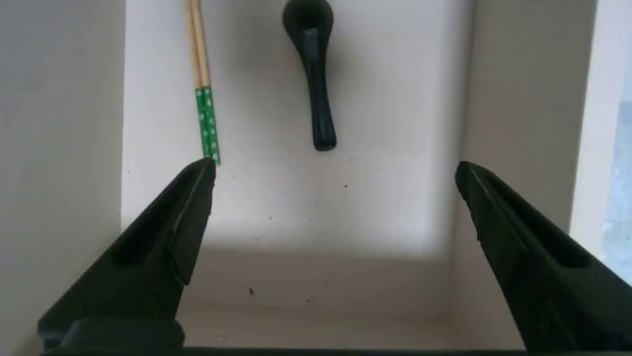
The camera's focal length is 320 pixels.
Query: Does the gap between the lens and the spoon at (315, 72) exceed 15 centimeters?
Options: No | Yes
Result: Yes
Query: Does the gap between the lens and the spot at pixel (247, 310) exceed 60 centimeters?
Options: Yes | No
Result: No
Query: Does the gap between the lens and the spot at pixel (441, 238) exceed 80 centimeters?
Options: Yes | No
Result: No
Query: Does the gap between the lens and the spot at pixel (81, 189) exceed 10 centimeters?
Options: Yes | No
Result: Yes
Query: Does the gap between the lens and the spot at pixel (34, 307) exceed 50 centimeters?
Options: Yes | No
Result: No
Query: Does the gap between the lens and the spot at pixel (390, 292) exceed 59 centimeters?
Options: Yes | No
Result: No
